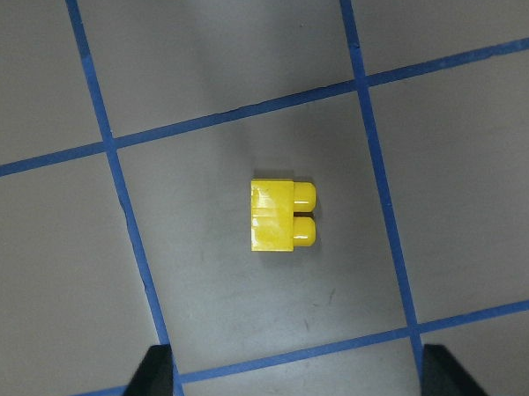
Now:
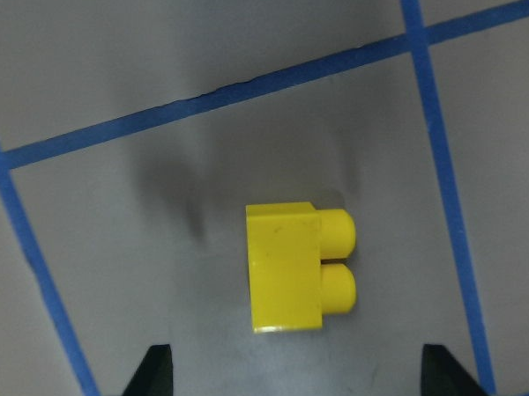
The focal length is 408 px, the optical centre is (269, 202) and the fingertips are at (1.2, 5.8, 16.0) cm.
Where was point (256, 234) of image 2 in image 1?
[254, 192]
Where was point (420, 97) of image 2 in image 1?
[362, 118]
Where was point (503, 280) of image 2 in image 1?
[418, 237]
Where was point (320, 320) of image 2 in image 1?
[292, 247]
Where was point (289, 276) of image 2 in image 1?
[274, 217]
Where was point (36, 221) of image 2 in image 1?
[129, 181]
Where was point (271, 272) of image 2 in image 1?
[264, 214]
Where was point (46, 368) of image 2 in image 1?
[124, 273]
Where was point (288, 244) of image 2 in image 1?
[274, 198]
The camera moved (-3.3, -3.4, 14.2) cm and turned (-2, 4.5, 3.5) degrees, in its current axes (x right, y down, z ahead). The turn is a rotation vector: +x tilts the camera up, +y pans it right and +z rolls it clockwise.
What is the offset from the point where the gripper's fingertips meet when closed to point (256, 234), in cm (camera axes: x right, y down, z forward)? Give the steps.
Same point in image 1: (254, 192)
Lens distortion: small
With the camera's turn undone = (254, 192) rotated by (2, -4.5, -3.5) degrees = (221, 180)
Parallax in y = 180 − 234 = -54 px
Pixels from centre = 180 − 202 = -22 px
Depth = (focal length × move down − pixels from centre × move ahead) / parallax = (408 × (-3.4) − (-22) × 14.2) / (-54) = (-1387.2 − (-312.4)) / (-54) = -1074.8 / (-54) = 19.9 cm
Right of the camera = (x − centre x) × depth / focal length = (256 − 269) × 19.9 / 408 = -0.6 cm
Down from the camera = (y − centre y) × depth / focal length = (234 − 202) × 19.9 / 408 = 1.6 cm
Offset = (right, down, depth) − fingertips = (-0.6, 1.6, 19.9) − (1.2, 5.8, 16.0) = (-1.8, -4.2, 3.9) cm
Would the fingertips close on that exact spot? no
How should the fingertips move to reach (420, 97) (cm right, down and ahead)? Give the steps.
Same point in image 1: (362, 118)
Lens distortion: small
With the camera's turn undone = (362, 118) rotated by (2, -4.5, -3.5) degrees = (324, 100)
Parallax in x = 324 − 420 = -96 px
Pixels from centre = 324 − 269 = 55 px
Depth = (focal length × move right − pixels from centre × move ahead) / parallax = (408 × (-3.3) − 55 × 14.2) / (-96) = (-1346.4 − 781) / (-96) = -2127.4 / (-96) = 22.2 cm
Right of the camera = (x − centre x) × depth / focal length = (420 − 269) × 22.2 / 408 = 8.2 cm
Down from the camera = (y − centre y) × depth / focal length = (97 − 202) × 22.2 / 408 = -5.7 cm
Offset = (right, down, depth) − fingertips = (8.2, -5.7, 22.2) − (1.2, 5.8, 16.0) = (7.0, -11.5, 6.2) cm
Would the fingertips close on that exact spot? no
